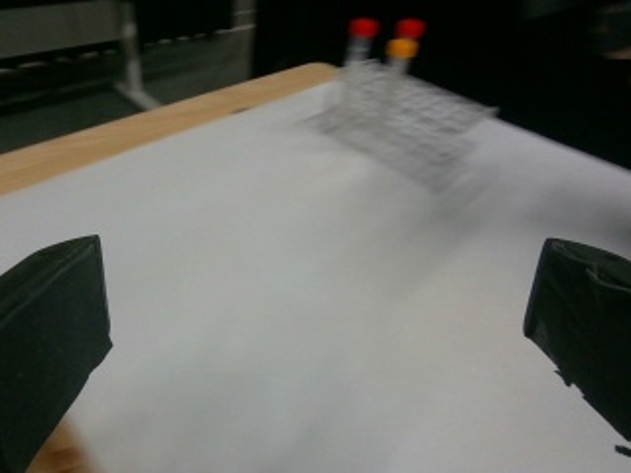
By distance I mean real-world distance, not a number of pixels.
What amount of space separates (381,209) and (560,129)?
50.8 centimetres

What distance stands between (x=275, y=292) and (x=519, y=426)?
0.575ft

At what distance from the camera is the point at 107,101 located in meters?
1.734

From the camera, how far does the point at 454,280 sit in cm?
35.6

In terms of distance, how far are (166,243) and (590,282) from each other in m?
0.305

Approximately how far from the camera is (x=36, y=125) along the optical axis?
5.008 feet

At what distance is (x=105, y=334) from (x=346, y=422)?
0.199 meters

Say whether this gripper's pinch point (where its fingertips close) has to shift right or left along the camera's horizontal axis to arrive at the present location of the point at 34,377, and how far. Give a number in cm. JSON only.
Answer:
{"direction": "left", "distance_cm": 4.3}

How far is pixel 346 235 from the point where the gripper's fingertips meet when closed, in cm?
26.5

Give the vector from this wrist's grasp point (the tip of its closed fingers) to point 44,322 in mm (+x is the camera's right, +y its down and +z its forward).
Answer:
(-42, 6, -49)

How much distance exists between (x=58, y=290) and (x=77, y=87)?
6.895 feet

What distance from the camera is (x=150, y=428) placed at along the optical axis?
0.225 m

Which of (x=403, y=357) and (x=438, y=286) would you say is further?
(x=438, y=286)

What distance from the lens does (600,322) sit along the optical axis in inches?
2.96

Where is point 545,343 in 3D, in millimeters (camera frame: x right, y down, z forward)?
(45, 21, 88)

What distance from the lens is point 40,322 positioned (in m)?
0.064

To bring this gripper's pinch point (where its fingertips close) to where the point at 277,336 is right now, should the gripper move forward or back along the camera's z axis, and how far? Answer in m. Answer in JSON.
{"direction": "forward", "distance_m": 0.172}

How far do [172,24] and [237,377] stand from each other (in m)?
2.442

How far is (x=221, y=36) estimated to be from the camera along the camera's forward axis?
255.3 centimetres

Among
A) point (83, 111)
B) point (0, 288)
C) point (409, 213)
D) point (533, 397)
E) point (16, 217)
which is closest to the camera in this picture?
point (0, 288)

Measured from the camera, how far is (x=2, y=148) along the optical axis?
138.3 cm

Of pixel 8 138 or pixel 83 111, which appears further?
pixel 83 111

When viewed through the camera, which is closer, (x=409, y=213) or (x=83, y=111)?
(x=409, y=213)

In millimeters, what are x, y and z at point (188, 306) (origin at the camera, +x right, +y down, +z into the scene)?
(-88, 48, 290)

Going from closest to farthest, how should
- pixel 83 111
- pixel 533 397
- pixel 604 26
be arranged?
pixel 604 26
pixel 533 397
pixel 83 111

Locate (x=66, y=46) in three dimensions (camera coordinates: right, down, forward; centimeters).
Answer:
(-93.6, -71.6, 151.9)

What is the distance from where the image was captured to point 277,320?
295 mm
